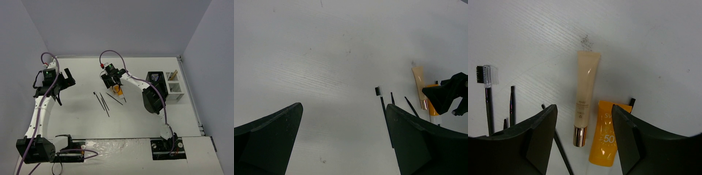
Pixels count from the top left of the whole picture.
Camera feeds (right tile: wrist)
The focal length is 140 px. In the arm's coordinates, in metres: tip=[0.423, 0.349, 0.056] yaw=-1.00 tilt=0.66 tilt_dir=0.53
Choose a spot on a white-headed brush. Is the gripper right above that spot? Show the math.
White-headed brush: at (485, 75)
Where the gripper would land: (583, 98)
Error right in the picture ≈ -0.125 m
Error up in the picture ≈ 0.029 m
Picture right, in the arm's axes = (cos(yaw), sin(yaw)) = (cos(-1.00), sin(-1.00)) = (0.540, -0.841)
Picture up, in the arm's axes = (-sin(yaw), cos(yaw)) = (0.841, 0.540)
Move = error right * picture right + error up * picture up = -0.125 * (0.540, -0.841) + 0.029 * (0.841, 0.540) = (-0.043, 0.121) m
Target = tip + move = (0.423, 0.349) + (-0.043, 0.121) = (0.380, 0.470) m
Length of the move = sqrt((-0.043)^2 + 0.121^2) = 0.128 m
Lined up (within 0.02 m)? 0.128 >= 0.02, so no
